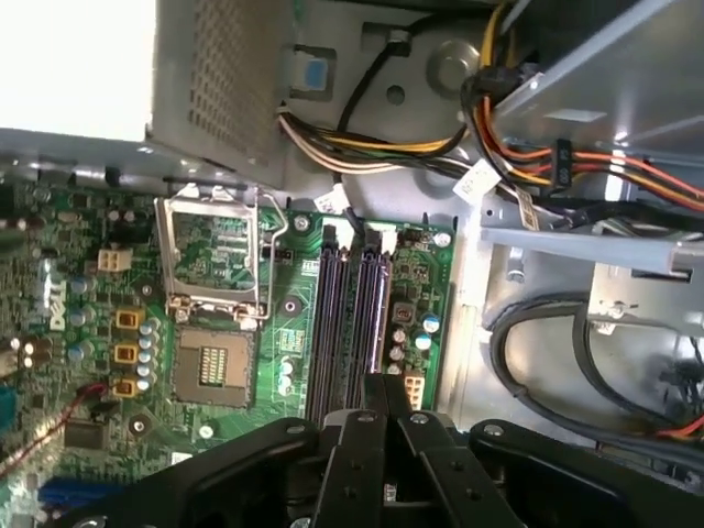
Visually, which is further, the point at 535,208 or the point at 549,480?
the point at 535,208

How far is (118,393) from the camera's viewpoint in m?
0.222

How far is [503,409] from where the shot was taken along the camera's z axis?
0.248m

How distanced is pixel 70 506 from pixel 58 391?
0.199 ft

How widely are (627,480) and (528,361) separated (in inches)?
6.62

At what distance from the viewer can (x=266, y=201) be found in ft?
0.659

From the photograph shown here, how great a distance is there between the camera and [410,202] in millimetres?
229

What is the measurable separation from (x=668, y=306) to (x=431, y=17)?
6.83 inches

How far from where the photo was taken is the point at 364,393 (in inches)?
5.79

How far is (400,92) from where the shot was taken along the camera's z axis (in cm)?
22.2

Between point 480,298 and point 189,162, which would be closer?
point 189,162

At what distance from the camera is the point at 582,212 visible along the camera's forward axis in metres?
0.201

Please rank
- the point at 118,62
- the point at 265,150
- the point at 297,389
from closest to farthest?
the point at 118,62, the point at 265,150, the point at 297,389

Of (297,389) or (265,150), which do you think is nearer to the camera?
(265,150)

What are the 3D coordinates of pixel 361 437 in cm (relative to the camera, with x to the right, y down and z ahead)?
(0.2, 4.1, 10.7)

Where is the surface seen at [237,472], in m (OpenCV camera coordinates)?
(-0.024, 0.043, 0.091)

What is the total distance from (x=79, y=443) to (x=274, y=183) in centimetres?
17.5

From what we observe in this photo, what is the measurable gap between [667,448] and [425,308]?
0.460 ft

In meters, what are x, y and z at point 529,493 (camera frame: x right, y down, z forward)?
(0.041, 0.052, 0.099)

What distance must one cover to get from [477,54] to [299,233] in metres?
0.129

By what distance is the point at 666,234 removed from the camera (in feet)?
0.655

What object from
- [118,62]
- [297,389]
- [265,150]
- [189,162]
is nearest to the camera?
[118,62]

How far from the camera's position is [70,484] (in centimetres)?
23.1
